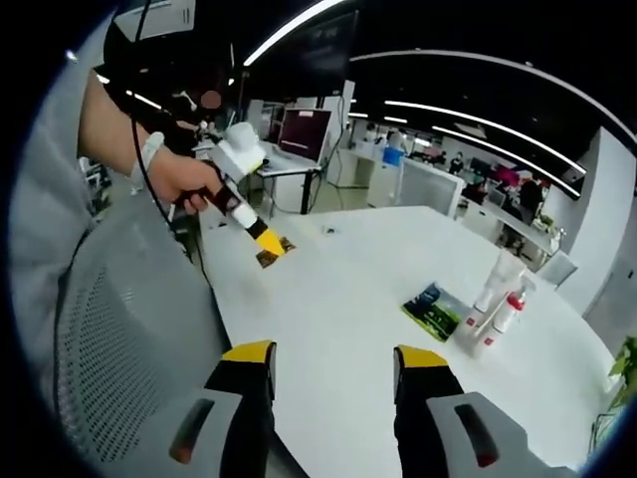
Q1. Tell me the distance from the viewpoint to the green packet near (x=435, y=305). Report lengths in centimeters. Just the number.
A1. 40.4

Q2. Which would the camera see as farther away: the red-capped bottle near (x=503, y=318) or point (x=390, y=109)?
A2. point (x=390, y=109)

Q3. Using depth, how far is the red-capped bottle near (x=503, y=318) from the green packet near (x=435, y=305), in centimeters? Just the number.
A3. 16.6

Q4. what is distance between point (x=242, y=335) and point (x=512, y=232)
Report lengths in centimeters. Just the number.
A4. 409.7

